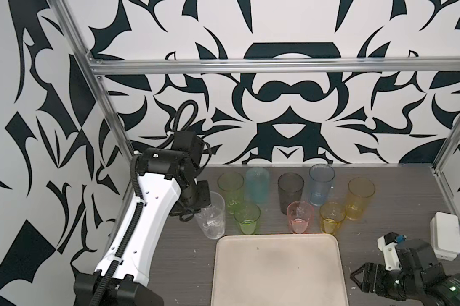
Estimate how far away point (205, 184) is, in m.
0.74
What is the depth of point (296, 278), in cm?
94.4
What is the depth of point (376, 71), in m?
1.00
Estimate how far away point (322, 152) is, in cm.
124.7
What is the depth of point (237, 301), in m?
0.89
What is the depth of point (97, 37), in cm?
90.7
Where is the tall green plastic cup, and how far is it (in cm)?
(231, 184), 100.1 cm
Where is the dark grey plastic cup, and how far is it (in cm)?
(290, 185), 101.5 cm
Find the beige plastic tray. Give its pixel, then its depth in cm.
(277, 276), 94.1 cm
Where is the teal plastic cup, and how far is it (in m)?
(257, 178), 1.105 m
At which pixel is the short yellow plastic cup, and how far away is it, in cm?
(332, 214), 104.6 cm
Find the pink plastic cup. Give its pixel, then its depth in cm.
(300, 215), 106.3 cm
